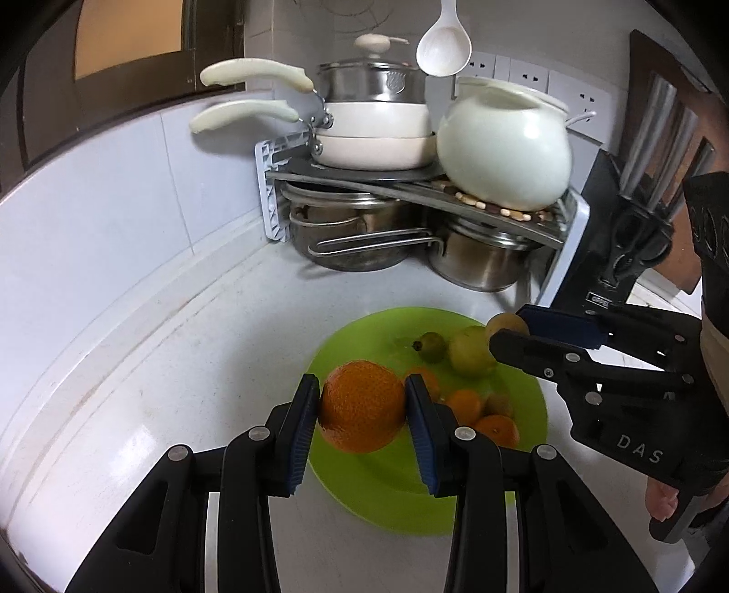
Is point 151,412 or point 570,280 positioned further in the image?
point 570,280

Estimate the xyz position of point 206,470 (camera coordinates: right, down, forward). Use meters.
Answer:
(-0.045, 0.046, 0.062)

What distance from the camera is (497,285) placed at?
1.136 feet

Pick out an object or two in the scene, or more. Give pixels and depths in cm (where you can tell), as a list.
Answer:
- green plate (365,507): 15.7 cm
- white ladle (444,46)
- large orange (362,411): 9.9 cm
- yellow-green fruit (472,351): 22.7 cm
- corner rack (410,188): 28.0 cm
- round white ceramic pot (506,155): 19.9 cm

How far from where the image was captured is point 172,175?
0.251 m

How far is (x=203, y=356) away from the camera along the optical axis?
267mm

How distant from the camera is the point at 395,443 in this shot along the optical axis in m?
0.207

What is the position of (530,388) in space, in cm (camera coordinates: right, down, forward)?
(16.0, 7.5, 22.5)

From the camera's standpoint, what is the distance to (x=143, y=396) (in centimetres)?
22.1

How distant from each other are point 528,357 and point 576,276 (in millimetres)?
231

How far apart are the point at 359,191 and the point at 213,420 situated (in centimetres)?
28.2

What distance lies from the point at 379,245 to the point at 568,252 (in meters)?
0.202

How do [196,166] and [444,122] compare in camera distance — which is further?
[196,166]

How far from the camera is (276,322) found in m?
0.308

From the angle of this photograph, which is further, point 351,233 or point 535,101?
point 351,233

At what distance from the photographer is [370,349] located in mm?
270

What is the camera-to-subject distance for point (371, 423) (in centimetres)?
9.8

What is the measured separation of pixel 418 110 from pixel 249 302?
1.032 ft
